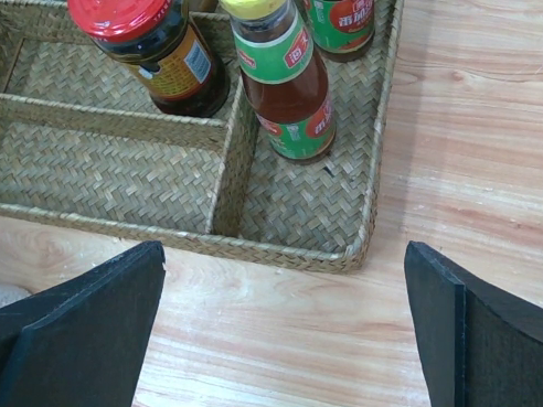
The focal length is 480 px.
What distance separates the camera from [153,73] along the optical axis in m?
0.325

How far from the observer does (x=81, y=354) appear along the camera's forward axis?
0.322 ft

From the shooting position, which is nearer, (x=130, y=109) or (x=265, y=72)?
(x=265, y=72)

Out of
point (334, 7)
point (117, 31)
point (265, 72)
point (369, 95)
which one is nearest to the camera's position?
point (265, 72)

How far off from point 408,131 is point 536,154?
97 mm

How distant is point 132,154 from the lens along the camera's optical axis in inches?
16.15

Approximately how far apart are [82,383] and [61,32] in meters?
0.413

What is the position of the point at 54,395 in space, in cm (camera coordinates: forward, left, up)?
(8.9, 3.9, -3.5)

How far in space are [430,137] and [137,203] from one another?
0.243 metres

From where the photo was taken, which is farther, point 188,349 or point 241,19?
point 188,349

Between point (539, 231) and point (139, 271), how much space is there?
304mm

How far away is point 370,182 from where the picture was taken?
0.303 meters

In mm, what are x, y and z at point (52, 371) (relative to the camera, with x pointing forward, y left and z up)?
(88, 39, -30)

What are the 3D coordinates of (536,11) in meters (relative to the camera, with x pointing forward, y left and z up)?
(0.370, -0.219, 0.158)

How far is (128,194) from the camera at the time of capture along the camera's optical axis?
0.402 metres

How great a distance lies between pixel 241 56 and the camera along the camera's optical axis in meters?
0.247

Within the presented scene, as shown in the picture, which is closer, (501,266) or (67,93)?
(501,266)

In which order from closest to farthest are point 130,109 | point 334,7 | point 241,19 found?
point 241,19, point 334,7, point 130,109

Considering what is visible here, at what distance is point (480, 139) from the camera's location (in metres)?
0.355

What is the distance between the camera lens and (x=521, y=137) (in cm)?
34.9

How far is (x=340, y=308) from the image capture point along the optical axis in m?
0.346

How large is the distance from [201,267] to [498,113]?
26.1cm

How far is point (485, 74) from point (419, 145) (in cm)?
8.0
